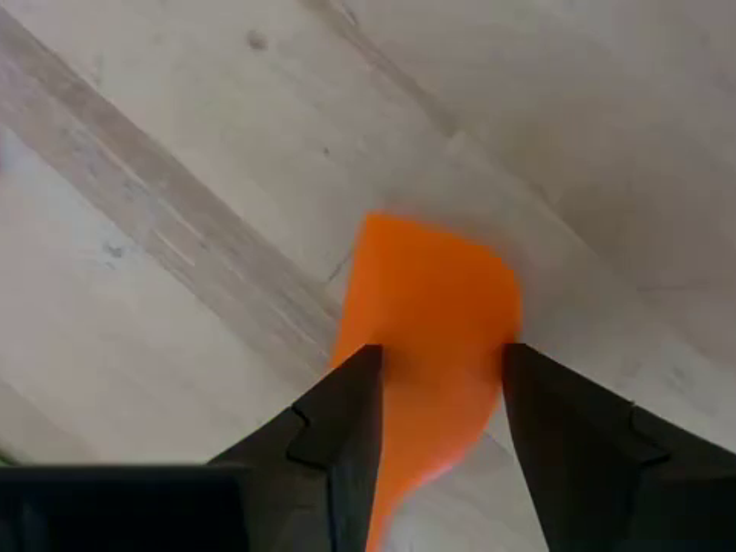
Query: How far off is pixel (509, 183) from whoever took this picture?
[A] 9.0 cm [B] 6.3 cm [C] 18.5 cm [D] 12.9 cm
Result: A
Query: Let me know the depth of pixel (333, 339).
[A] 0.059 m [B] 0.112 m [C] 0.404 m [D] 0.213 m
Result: B
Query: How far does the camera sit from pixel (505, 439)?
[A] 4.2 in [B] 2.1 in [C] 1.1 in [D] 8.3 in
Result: A
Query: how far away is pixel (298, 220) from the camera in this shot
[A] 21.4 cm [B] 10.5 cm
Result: B
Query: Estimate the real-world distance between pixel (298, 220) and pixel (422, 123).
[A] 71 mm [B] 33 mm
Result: B
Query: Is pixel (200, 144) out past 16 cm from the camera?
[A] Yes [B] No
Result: B
